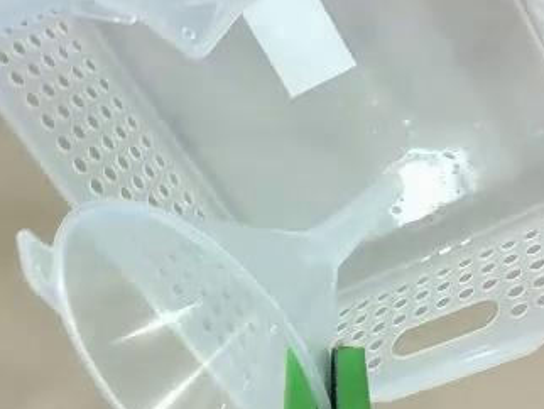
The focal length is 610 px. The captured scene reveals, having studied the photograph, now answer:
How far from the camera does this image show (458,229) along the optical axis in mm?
303

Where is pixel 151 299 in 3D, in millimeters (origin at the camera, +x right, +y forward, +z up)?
(-36, 175, -28)

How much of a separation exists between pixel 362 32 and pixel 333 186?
81 mm

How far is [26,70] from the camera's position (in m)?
0.260

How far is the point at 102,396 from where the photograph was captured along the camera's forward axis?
1.463ft

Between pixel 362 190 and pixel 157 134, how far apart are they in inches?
4.33

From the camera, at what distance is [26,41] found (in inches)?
10.44

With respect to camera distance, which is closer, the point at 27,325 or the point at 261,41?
the point at 261,41

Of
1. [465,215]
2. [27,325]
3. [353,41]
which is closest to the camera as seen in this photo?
[353,41]

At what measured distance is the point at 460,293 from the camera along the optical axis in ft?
0.919

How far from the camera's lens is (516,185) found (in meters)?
0.283

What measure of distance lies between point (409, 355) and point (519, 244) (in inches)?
3.00

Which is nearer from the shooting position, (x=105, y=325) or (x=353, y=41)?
(x=105, y=325)

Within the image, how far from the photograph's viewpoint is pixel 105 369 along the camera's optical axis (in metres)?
0.172

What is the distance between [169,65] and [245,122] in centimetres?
4.9

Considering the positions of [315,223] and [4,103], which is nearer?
[4,103]

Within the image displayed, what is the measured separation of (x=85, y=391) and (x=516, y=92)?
37.4 cm

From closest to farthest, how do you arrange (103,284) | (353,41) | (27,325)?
(103,284) → (353,41) → (27,325)

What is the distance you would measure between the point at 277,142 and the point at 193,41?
5.53 inches

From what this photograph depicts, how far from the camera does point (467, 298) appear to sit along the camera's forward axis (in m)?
0.274

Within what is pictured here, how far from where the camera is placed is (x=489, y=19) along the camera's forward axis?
0.821 feet

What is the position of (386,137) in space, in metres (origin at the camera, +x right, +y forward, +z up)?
(0.055, 0.290, 0.032)

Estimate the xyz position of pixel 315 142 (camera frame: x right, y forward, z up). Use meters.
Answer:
(0.021, 0.301, 0.031)
